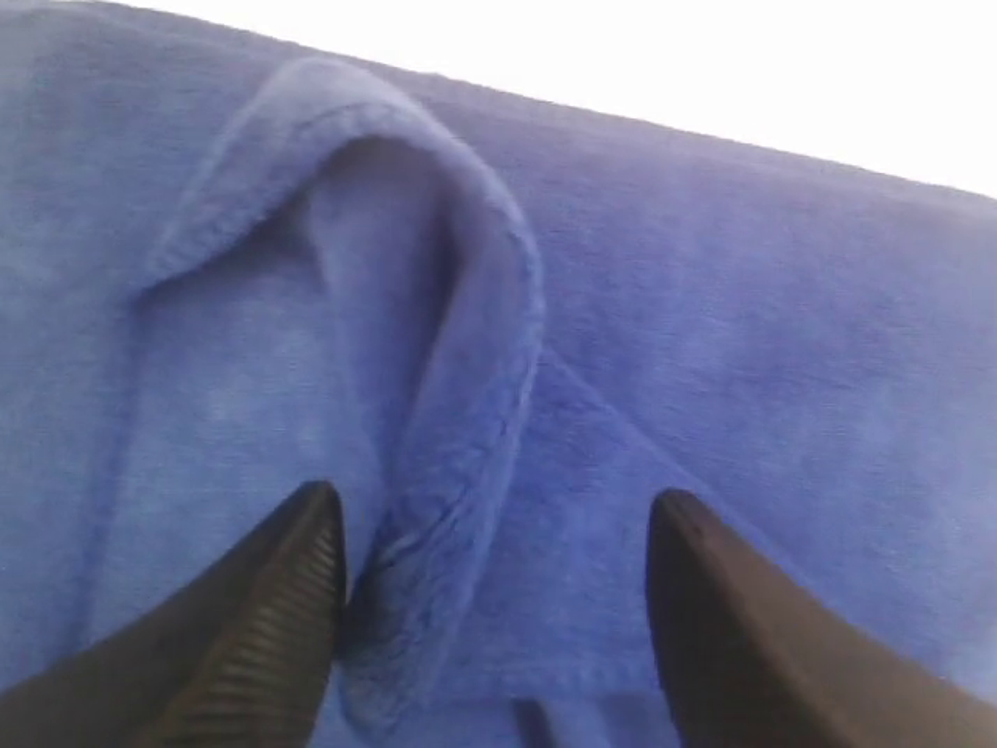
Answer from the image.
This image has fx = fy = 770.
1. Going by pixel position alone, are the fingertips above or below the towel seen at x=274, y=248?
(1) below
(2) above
1
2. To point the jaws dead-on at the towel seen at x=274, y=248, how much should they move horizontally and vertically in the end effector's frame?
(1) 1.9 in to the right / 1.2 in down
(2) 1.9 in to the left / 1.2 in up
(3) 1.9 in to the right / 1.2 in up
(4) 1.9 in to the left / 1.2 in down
2
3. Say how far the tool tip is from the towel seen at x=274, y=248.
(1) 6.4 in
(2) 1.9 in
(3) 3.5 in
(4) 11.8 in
3
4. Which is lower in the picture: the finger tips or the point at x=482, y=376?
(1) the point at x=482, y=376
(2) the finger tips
2
